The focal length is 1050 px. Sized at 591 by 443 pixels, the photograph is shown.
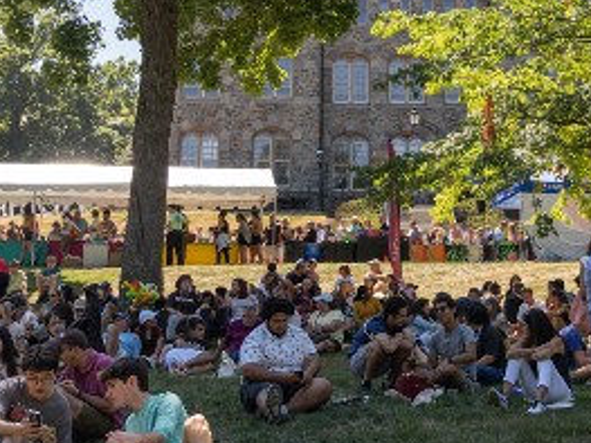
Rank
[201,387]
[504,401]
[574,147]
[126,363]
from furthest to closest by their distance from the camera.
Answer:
[574,147] > [201,387] > [504,401] > [126,363]

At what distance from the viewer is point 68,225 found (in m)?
30.0

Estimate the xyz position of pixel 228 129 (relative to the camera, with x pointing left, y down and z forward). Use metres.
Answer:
(3.55, -5.03, 57.98)

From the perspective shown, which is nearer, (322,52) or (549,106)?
(549,106)

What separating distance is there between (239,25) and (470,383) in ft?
39.6

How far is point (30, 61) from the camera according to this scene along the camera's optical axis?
8009 cm

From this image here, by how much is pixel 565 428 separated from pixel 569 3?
12217mm

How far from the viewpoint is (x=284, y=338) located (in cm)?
973

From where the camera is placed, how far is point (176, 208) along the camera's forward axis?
32.5m

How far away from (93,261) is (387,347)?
18.6 m

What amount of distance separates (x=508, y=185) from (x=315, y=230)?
1479cm

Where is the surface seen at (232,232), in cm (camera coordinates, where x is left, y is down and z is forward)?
(190, 33, 3356)

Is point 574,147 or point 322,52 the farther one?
point 322,52

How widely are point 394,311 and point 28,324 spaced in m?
4.88

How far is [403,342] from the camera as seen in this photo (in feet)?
35.9

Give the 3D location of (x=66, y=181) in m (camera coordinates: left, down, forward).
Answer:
(7.40, -1.35, 35.72)

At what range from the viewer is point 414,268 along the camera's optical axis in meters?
26.7

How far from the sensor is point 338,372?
42.0ft

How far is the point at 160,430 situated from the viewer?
21.0ft

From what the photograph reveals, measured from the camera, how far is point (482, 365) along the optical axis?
10.8m

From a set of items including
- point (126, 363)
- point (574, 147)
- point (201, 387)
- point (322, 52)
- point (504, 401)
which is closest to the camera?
point (126, 363)

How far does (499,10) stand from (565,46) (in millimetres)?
1419

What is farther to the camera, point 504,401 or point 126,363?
point 504,401
